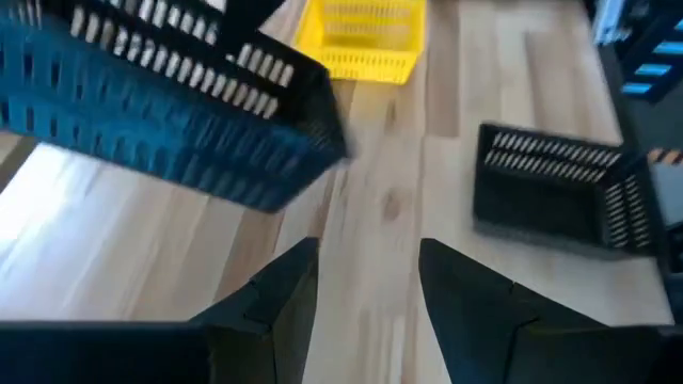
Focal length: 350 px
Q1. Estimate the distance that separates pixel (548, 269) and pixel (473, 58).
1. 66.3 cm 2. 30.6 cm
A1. 2

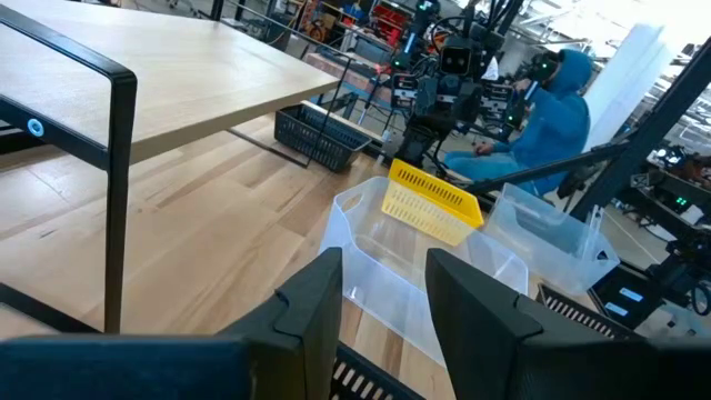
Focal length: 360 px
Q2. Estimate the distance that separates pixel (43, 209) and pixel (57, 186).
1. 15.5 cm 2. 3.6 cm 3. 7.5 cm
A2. 2

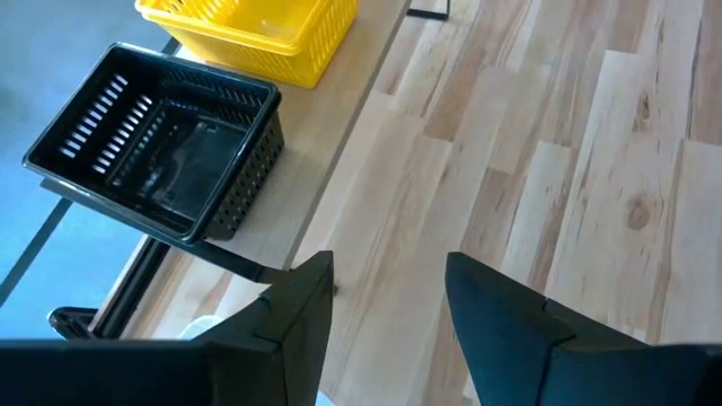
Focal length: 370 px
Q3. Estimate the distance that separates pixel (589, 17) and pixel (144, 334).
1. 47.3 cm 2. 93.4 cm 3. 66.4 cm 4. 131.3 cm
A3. 3

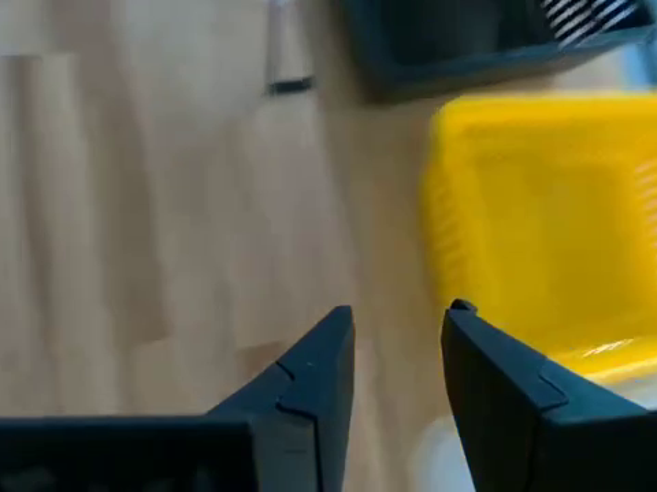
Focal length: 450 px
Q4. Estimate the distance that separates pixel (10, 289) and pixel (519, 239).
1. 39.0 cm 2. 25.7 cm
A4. 1

